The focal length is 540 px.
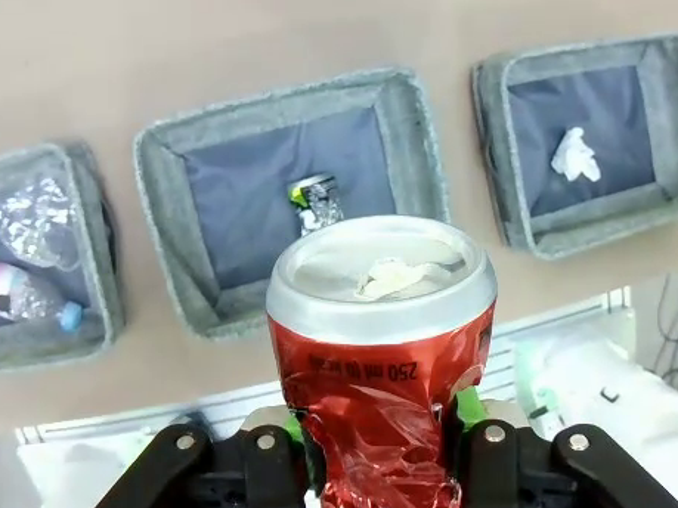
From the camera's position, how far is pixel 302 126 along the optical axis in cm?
56.2

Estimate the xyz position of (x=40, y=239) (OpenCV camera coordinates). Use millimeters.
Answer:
(-329, -13, 529)

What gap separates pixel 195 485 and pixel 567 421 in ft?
2.640

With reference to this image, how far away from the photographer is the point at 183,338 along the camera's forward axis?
0.600 m

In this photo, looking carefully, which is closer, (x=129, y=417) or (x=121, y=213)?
(x=121, y=213)

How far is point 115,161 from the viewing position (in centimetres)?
54.9

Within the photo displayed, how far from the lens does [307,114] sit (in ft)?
1.824

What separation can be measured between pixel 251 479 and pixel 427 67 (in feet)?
1.802

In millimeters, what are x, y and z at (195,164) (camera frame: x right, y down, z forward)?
(-153, -94, 553)

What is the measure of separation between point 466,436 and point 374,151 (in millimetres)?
490

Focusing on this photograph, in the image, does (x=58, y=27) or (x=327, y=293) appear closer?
(x=327, y=293)

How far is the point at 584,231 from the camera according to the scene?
0.585 metres

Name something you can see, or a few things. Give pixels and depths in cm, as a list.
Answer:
- dented red drink can (381, 372): 10.9 cm

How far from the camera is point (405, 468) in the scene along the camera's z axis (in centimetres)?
11.8

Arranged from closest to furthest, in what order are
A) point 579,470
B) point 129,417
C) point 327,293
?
point 579,470 < point 327,293 < point 129,417

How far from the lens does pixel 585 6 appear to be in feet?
1.897

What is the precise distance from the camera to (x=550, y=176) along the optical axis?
60.9 centimetres

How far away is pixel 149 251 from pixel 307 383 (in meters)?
0.502
